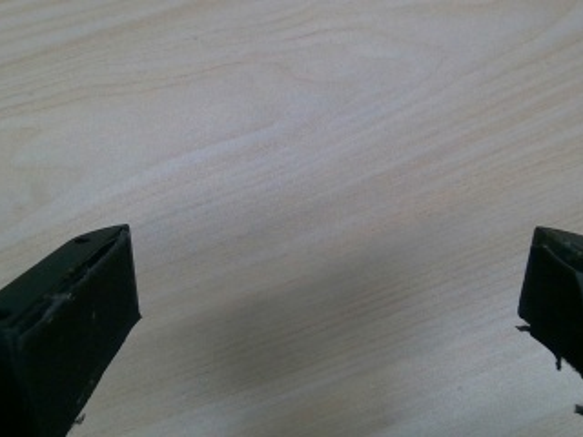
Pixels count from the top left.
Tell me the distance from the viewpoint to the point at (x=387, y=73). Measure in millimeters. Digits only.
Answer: 150
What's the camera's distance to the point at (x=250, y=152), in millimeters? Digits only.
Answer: 143
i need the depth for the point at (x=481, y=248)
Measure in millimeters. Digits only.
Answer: 136
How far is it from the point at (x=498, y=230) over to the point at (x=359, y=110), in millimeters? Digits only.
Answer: 65
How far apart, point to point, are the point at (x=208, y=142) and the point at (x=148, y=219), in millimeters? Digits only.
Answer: 35
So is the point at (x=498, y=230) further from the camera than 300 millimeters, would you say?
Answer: No.
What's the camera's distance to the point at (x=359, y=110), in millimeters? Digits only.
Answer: 146
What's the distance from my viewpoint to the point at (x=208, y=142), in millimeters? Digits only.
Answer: 144
